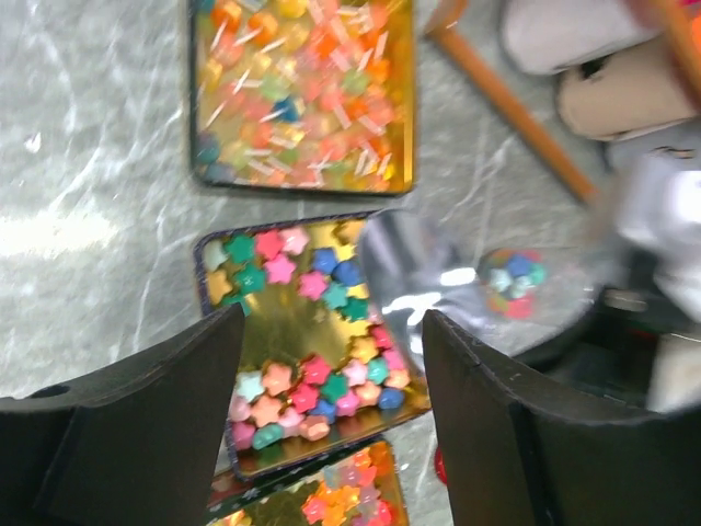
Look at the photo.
- point (351, 31) depth value: 35.7 centimeters.
- point (22, 66) distance from point (385, 480): 41.2 centimeters.
- point (376, 367) vs point (122, 31) farther: Point (376, 367).
- direct distance point (351, 31)–point (376, 367): 28.6 centimeters.
- point (385, 480) distance to camera: 38.0 centimeters.
- Euclidean distance point (334, 185) to point (632, 240): 25.6 centimeters.
